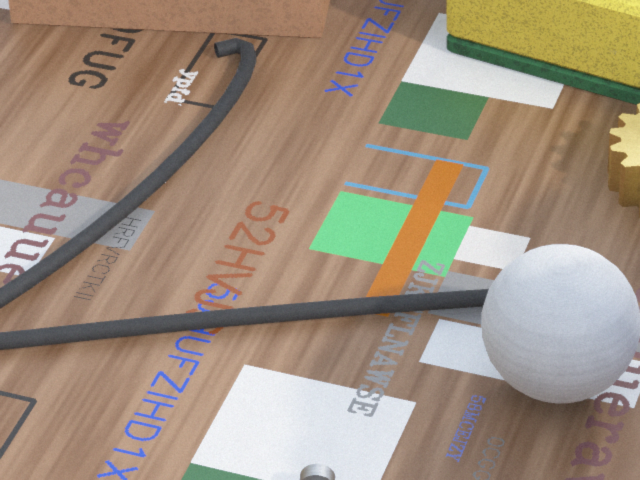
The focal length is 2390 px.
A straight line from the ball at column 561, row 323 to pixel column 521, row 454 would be 0.04 meters long.
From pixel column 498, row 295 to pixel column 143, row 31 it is 0.21 meters.
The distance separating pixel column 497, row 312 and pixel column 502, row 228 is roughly 0.08 meters.
